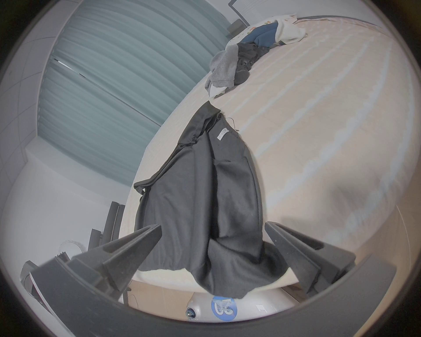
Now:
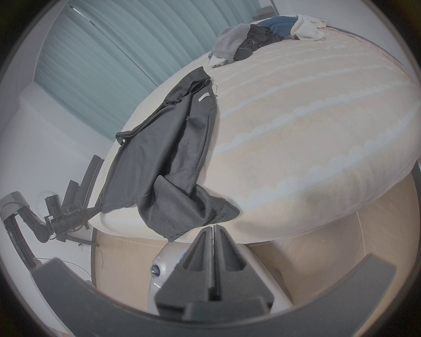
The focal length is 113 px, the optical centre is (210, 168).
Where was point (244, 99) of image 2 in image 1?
[273, 130]
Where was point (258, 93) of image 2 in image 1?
[286, 119]
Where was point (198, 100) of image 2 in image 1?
[218, 138]
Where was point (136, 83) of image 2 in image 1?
[139, 127]
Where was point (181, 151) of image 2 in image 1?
[225, 205]
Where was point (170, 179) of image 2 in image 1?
[228, 245]
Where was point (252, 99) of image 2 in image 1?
[283, 129]
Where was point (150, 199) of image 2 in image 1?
[206, 267]
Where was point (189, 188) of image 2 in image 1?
[257, 251]
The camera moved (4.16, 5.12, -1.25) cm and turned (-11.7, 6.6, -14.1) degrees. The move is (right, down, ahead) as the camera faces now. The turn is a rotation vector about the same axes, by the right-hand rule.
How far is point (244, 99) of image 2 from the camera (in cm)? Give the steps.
Same point in image 1: (273, 130)
Lens distortion: too large to triangulate
Depth by eye: about 17.8 cm
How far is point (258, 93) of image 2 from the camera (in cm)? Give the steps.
Same point in image 1: (286, 119)
Lens distortion: too large to triangulate
Depth by eye: about 16.6 cm
